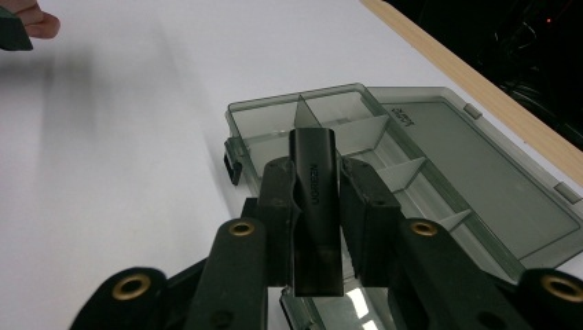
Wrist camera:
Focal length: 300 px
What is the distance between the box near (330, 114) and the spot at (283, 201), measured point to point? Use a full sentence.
The straight-line distance between the box near (330, 114) and the spot at (283, 201) is 8.6 inches.
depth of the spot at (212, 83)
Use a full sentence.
The camera sees the spot at (212, 83) at a depth of 12.5 inches.
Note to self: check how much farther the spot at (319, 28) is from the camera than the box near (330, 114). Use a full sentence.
Subtracting the depth of the box near (330, 114) from that of the spot at (319, 28) gives 5.8 inches.
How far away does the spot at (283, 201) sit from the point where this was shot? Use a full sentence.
The range from the camera to the spot at (283, 201) is 3.0 inches.
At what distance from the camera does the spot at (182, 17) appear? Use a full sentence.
Relative to the camera, the spot at (182, 17) sits at a depth of 15.8 inches.
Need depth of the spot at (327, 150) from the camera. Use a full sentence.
The spot at (327, 150) is at a depth of 3.7 inches.
